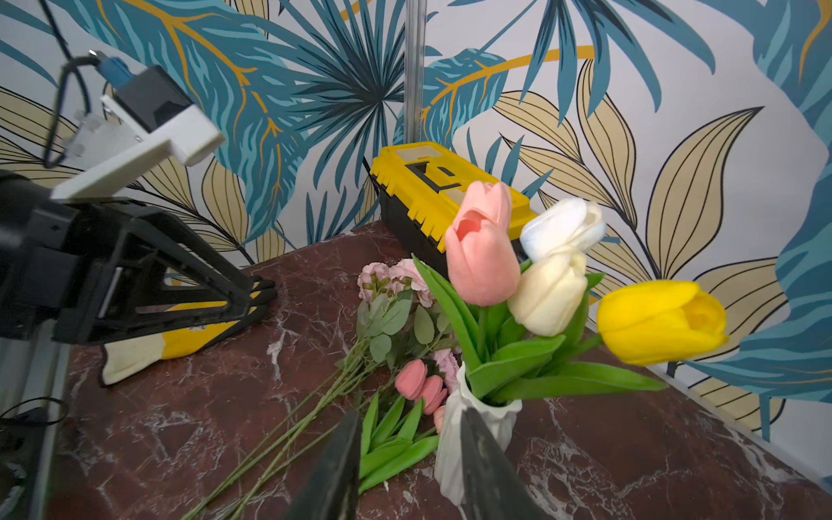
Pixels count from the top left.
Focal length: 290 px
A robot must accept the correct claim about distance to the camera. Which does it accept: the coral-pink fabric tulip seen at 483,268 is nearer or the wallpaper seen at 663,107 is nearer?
the coral-pink fabric tulip is nearer
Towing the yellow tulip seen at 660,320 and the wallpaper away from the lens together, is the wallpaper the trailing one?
no
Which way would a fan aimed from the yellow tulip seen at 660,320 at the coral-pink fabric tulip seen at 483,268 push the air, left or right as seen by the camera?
left
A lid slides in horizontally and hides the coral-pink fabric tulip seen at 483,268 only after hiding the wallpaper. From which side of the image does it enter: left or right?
right
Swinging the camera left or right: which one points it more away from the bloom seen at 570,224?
left
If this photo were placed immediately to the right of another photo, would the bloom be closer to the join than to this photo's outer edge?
no
